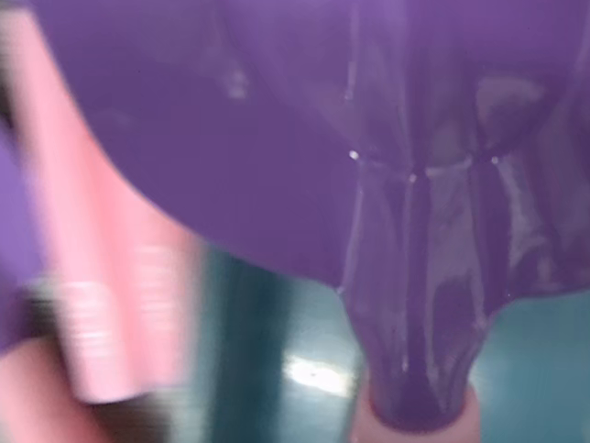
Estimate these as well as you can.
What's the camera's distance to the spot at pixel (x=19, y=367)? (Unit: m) The camera is 0.204 meters from the spot at pixel (x=19, y=367).
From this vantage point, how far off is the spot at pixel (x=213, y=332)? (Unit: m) It's about 0.137 meters away.
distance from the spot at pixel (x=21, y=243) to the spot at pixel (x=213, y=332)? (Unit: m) About 0.087 meters.
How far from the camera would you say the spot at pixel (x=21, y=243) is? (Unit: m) Somewhere near 0.199 meters.
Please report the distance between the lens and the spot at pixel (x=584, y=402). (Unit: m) Roughly 0.205 meters from the viewpoint.
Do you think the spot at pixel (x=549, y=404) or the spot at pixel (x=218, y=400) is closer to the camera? The spot at pixel (x=218, y=400), by the look of it.
